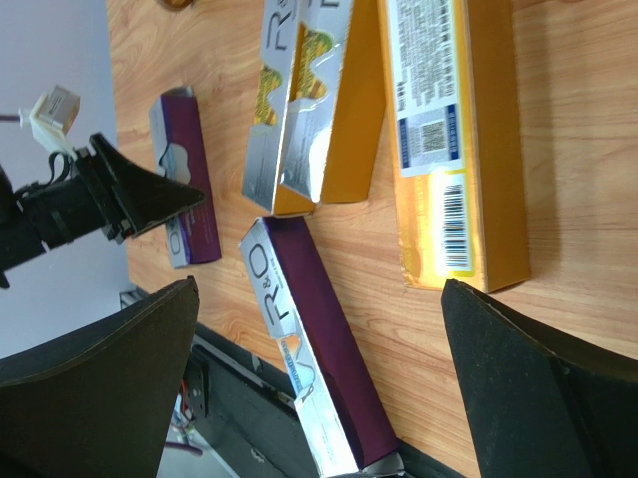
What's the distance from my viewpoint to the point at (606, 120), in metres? 0.18
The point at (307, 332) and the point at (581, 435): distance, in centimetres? 23
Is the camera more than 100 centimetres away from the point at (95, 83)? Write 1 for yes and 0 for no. 0
